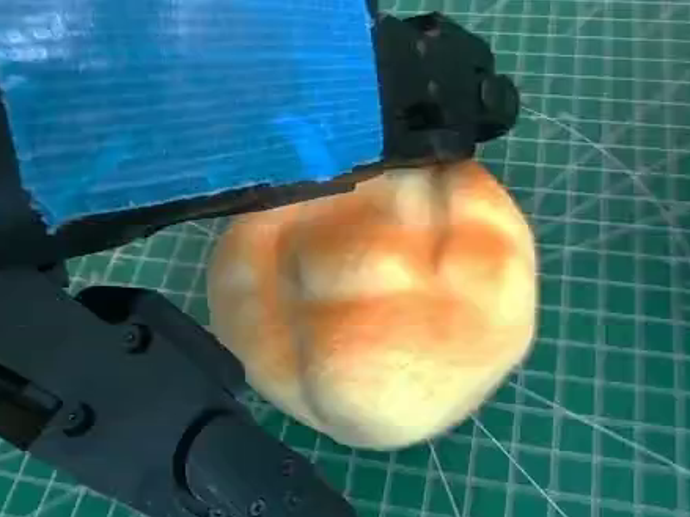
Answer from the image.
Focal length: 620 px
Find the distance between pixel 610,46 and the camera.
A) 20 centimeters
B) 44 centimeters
A
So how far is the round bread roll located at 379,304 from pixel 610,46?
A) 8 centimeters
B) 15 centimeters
B
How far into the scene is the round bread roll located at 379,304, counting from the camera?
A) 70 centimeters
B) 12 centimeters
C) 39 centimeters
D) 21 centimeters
B
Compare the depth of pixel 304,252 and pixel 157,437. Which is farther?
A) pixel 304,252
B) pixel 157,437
A
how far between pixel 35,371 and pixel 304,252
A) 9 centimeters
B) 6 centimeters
B
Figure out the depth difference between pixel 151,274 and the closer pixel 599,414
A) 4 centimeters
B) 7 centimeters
A
